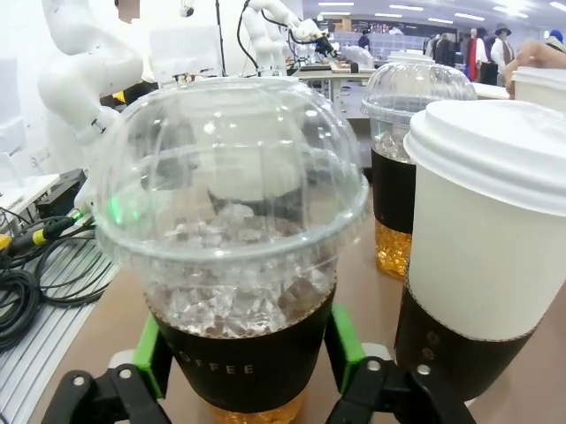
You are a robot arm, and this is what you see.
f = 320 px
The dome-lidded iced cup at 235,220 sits 75 mm from the camera.
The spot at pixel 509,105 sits 110 mm from the camera.
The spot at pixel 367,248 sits 311 mm from the camera.
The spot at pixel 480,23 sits 4098 mm from the camera.
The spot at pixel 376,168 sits 235 mm from the camera.
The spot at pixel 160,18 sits 2107 mm from the camera.
